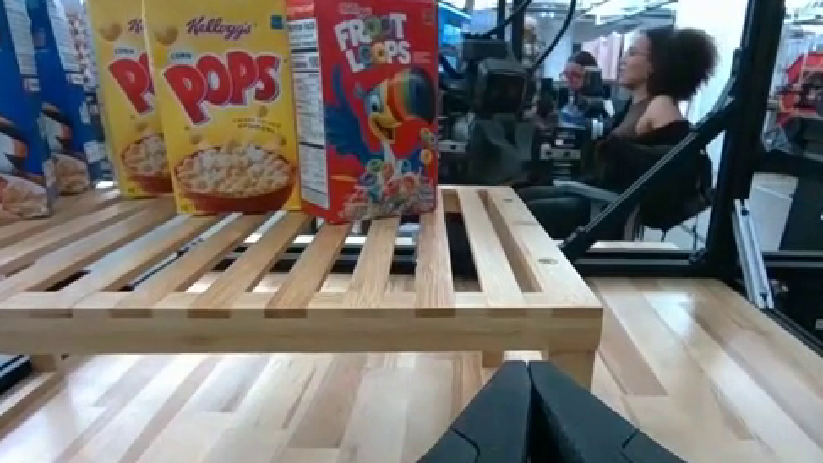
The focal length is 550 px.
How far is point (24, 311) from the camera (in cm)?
18.9
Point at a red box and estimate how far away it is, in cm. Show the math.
Position in the image: (360, 26)
Endpoints: (296, 104), (436, 97)
Size in the image = sqrt((436 - 296)**2 + (104 - 97)**2) = 140 px
Physical size ~ 7.8 cm
Depth = focal length * physical size / size in the image = 550 * 7.8 / 140 = 30.6 cm
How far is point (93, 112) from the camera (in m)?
0.341
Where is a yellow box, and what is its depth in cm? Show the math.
Position in the image: (217, 24)
Endpoints: (159, 103), (290, 90)
Size in the image = sqrt((290 - 159)**2 + (103 - 90)**2) = 132 px
Physical size ~ 7.0 cm
Depth = focal length * physical size / size in the image = 550 * 7.0 / 132 = 29.2 cm
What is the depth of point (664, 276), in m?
0.773
